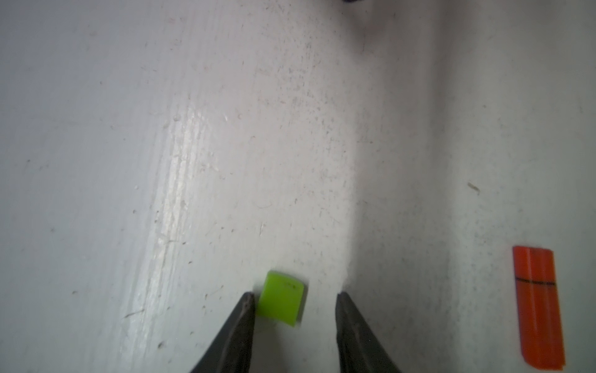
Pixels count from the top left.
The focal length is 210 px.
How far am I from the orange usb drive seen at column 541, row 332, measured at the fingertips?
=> 12.8 cm
